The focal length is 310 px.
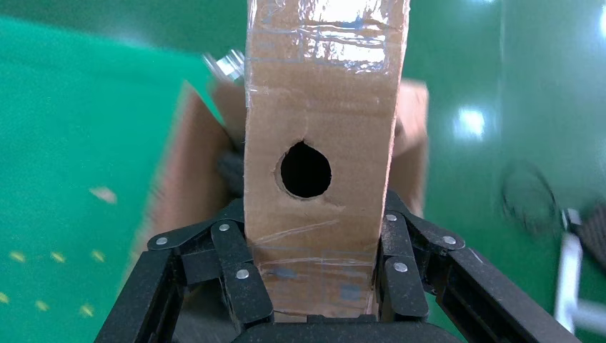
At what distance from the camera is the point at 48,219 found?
0.486m

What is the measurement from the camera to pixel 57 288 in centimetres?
48.3

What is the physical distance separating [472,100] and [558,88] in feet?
0.546

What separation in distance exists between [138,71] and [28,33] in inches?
7.14

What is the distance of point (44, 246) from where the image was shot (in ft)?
1.589

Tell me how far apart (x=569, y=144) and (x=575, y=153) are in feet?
0.064

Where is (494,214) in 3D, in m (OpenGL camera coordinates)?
(0.333, -0.068, -0.543)

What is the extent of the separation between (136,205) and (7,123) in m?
0.237

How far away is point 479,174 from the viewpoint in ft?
1.785

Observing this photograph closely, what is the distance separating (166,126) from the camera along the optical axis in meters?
0.503

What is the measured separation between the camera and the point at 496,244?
1.774ft

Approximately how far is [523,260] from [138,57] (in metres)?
0.740

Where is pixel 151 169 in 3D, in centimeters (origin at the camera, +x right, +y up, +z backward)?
(-24.6, 0.9, -49.9)

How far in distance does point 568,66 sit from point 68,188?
34.84 inches

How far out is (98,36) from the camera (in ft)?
1.652

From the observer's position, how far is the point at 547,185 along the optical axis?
1.805 ft

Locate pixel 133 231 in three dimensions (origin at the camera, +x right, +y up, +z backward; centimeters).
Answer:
(-27.4, -9.1, -49.4)

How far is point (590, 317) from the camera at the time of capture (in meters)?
0.540
